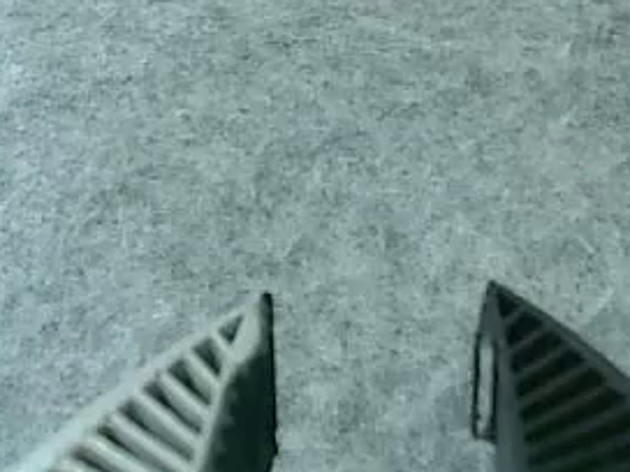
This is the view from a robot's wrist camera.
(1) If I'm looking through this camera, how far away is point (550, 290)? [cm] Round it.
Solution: 21 cm
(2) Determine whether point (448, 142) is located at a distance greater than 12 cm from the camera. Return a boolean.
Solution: true
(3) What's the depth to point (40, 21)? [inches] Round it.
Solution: 10 in
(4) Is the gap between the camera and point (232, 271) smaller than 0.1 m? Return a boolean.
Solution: false
